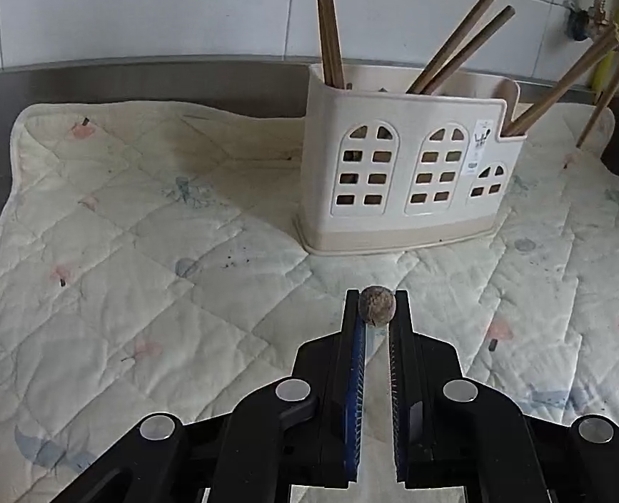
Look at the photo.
| more remote of the spot at (104, 280) and the spot at (295, 90) | the spot at (295, 90) |
| the spot at (424, 95) distance from viewpoint | 28.5 centimeters |
| the spot at (603, 339) z-depth | 29.6 centimeters |
| the spot at (326, 132) depth estimate | 30.0 centimeters |
